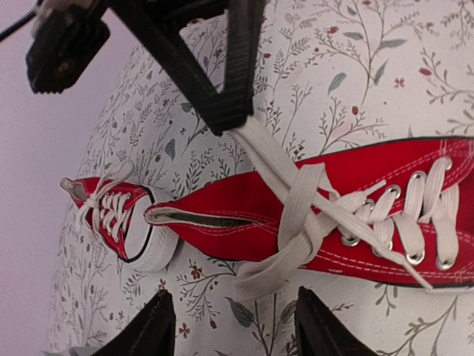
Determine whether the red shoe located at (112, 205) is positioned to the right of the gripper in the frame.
no
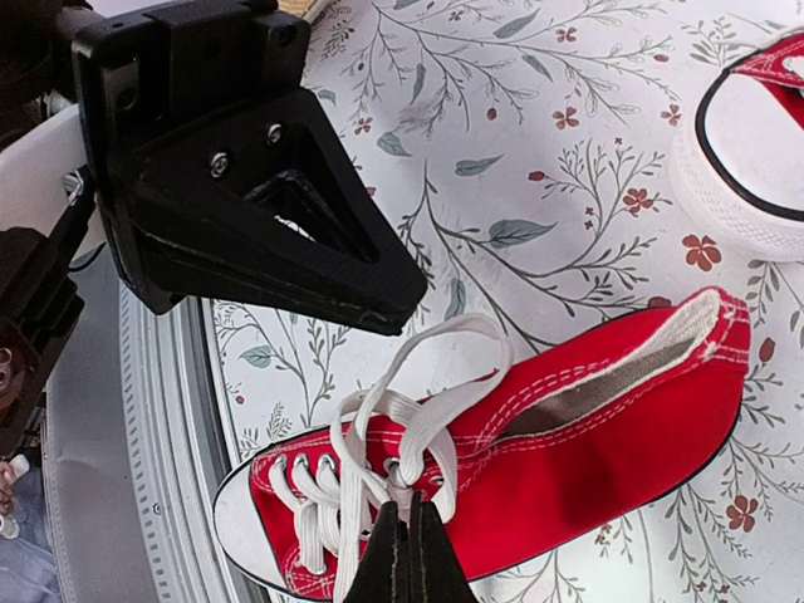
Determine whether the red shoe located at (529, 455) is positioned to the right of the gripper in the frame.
yes
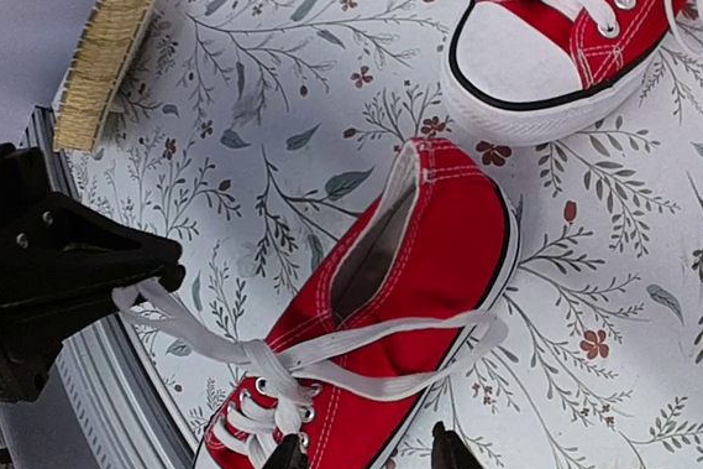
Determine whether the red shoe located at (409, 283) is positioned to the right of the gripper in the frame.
yes
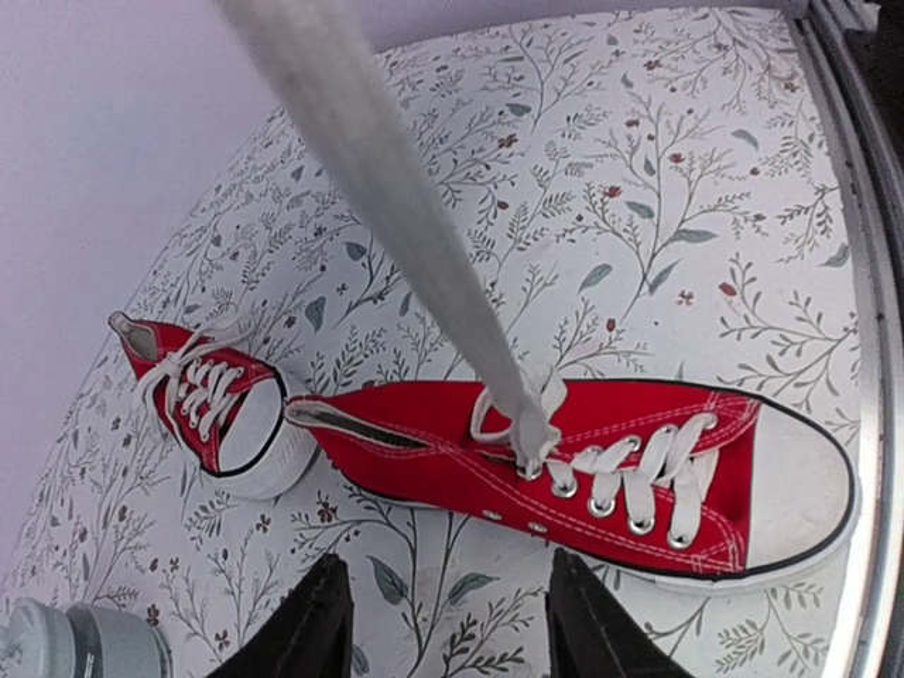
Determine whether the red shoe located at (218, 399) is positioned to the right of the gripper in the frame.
no
